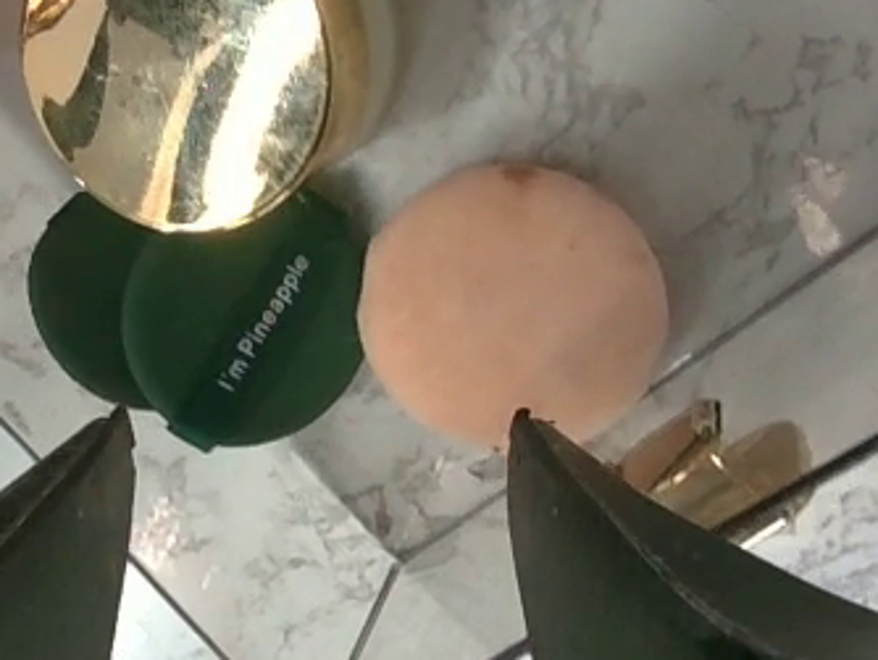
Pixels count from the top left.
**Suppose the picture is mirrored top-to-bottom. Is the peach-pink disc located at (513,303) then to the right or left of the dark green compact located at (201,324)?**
Right.

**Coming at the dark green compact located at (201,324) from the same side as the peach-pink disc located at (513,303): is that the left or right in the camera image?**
Right.

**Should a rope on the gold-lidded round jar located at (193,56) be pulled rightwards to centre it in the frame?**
Yes.

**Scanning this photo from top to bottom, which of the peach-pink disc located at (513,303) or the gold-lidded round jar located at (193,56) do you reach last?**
The peach-pink disc.

